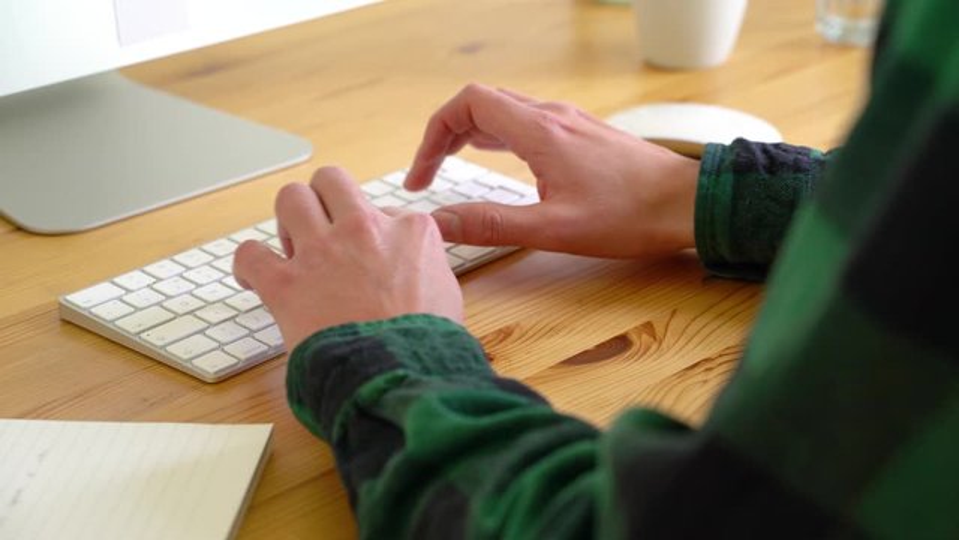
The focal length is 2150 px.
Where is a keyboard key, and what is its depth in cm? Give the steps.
Position in the image: (174, 330)
Endpoints: (144, 339), (206, 323)
Apparent size = √((206 - 144)² + (339 - 323)²) = 64 px
Physical size ≈ 3.3 cm
Distance = focal length × physical size / apparent size = 2150 × 3.3 / 64 = 110.9 cm
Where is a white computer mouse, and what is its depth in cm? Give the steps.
Position in the image: (693, 125)
Endpoints: (607, 120), (781, 134)
Apparent size = √((781 - 607)² + (134 - 120)²) = 175 px
Physical size ≈ 10.8 cm
Distance = focal length × physical size / apparent size = 2150 × 10.8 / 175 = 132.7 cm
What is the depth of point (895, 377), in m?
0.750
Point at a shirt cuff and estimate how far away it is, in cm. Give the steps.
Position in the image: (375, 363)
Endpoints: (286, 387), (474, 338)
Apparent size = √((474 - 286)² + (387 - 338)²) = 194 px
Physical size ≈ 8.8 cm
Distance = focal length × physical size / apparent size = 2150 × 8.8 / 194 = 97.5 cm
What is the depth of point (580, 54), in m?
1.563
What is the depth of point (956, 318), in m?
0.739
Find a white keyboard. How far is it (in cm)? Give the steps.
Position in the image: (231, 314)
Endpoints: (74, 323), (523, 183)
Apparent size = √((523 - 74)² + (323 - 183)²) = 470 px
Physical size ≈ 24.9 cm
Distance = focal length × physical size / apparent size = 2150 × 24.9 / 470 = 113.9 cm
